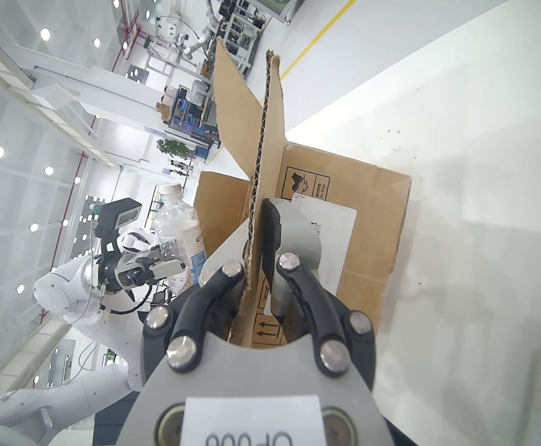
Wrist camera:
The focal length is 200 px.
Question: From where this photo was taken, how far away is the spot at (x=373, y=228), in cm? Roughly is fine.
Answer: 19 centimeters

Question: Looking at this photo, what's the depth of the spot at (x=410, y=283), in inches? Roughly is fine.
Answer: 11 inches

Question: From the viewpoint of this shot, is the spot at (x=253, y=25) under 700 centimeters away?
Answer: Yes

